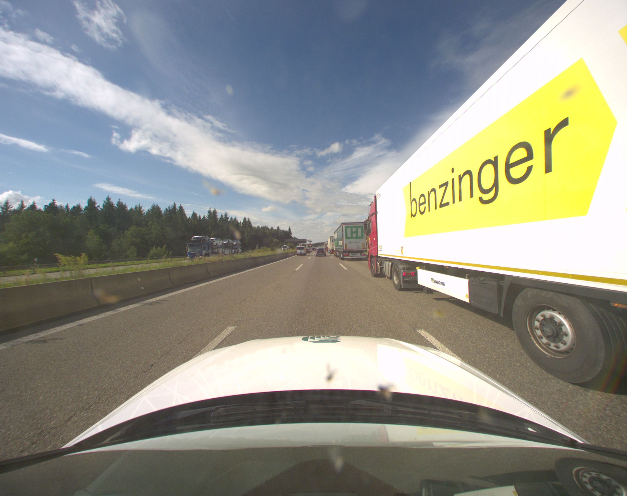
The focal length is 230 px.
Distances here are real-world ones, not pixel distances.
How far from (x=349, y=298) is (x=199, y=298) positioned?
15.6ft

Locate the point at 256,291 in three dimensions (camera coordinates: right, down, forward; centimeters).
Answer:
(-219, 159, 837)

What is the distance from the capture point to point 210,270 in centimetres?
1427

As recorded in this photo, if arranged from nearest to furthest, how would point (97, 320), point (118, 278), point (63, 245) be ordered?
1. point (97, 320)
2. point (118, 278)
3. point (63, 245)

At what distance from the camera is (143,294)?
8526mm

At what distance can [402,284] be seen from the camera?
758cm

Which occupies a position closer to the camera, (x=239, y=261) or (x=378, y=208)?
(x=378, y=208)

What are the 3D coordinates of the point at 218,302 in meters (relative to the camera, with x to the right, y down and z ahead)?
(-2.90, 1.61, 6.84)

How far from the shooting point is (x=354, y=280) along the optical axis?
1054 cm

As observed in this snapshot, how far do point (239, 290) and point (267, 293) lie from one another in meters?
1.46

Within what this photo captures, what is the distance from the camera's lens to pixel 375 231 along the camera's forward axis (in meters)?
11.2

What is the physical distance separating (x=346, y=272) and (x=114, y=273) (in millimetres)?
10733

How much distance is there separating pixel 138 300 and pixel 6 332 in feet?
9.35

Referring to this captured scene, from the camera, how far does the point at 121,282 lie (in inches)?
313

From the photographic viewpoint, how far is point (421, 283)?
244 inches

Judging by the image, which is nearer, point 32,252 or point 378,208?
point 378,208

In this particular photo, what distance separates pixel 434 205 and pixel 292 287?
19.7 feet

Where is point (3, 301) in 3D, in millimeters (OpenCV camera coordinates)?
(-6657, 1144, 4971)

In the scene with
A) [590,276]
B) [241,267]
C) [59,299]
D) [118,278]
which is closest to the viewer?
[590,276]

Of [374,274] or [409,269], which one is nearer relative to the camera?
[409,269]

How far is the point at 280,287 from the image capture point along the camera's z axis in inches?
369

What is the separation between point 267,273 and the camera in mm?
14841

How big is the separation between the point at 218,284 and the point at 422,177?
9.00 metres
